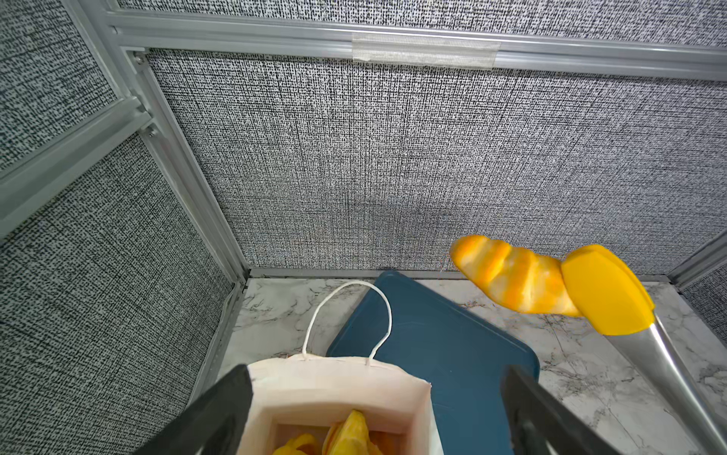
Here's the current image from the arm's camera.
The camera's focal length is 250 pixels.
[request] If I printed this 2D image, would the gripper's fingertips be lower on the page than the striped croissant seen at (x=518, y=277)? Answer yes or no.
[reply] Yes.
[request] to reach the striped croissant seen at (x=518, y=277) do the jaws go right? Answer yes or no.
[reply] Yes
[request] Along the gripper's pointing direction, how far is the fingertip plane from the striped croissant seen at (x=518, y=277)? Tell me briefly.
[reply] 12.1 cm.
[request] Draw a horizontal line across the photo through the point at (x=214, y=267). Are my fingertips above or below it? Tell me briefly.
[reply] The fingertips appear below the point at (x=214, y=267) in the photo.
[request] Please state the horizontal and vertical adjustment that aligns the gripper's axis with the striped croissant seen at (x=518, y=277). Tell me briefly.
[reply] It's 13.3 cm to the right and 4.8 cm down.
